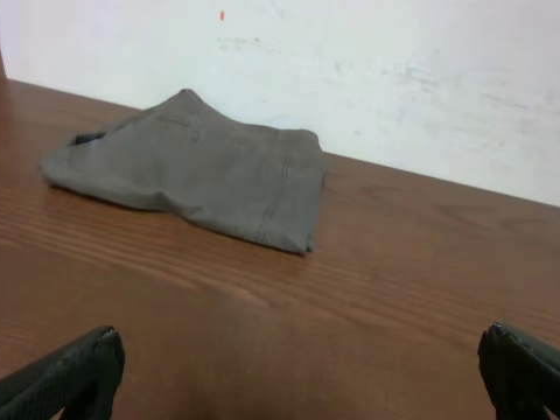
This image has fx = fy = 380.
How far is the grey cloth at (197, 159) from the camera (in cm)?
42.5
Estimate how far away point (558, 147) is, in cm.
56.2
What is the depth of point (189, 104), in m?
0.528
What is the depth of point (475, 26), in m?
0.495
